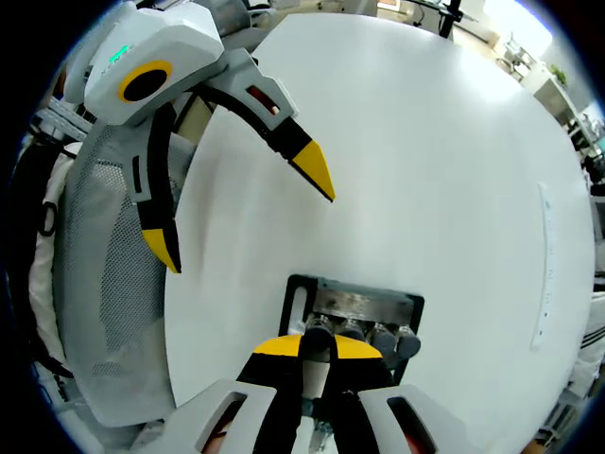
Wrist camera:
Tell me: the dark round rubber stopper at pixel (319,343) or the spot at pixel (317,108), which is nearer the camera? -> The dark round rubber stopper at pixel (319,343)
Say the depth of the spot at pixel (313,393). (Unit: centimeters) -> 15.5 cm
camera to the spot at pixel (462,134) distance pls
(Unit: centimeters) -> 19.8 cm
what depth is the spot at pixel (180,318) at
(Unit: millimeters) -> 197 mm
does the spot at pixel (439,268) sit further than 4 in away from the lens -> Yes
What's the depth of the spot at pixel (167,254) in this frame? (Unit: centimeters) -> 13.0 cm
